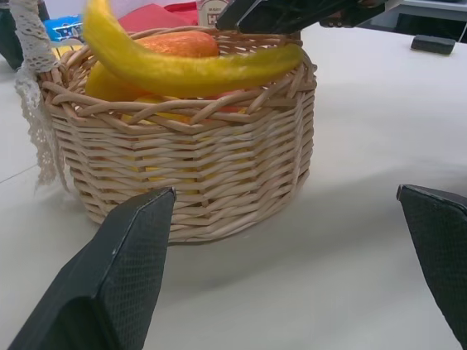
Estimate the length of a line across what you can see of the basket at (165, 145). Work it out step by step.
Actual size ≈ 17.9 cm
Edge pixels: (57, 140), (311, 154)
Size in the image = √((311 − 57)² + (154 − 140)²) = 254 px
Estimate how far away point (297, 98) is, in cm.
20.4
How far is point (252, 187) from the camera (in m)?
0.209
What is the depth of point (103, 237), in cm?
6.7
